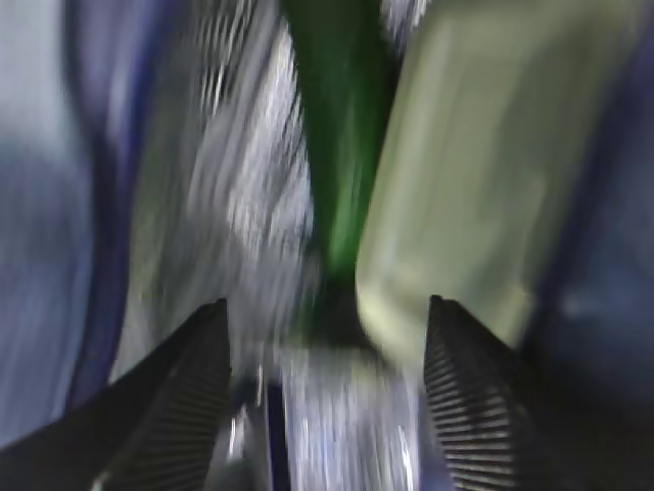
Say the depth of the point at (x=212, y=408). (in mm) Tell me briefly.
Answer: The depth of the point at (x=212, y=408) is 105 millimetres.
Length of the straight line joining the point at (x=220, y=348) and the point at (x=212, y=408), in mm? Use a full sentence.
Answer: A straight line from the point at (x=220, y=348) to the point at (x=212, y=408) would be 12 millimetres long.
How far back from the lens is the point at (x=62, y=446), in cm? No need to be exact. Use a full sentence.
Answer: Seen from the camera, the point at (x=62, y=446) lies at a depth of 6 centimetres.
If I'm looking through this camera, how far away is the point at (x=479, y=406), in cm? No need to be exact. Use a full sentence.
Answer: Along the camera's viewing axis, the point at (x=479, y=406) is 9 centimetres out.
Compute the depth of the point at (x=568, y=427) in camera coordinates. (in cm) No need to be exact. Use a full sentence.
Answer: The estimated depth of the point at (x=568, y=427) from the camera is 7 centimetres.
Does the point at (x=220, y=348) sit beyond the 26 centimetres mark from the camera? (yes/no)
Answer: No.
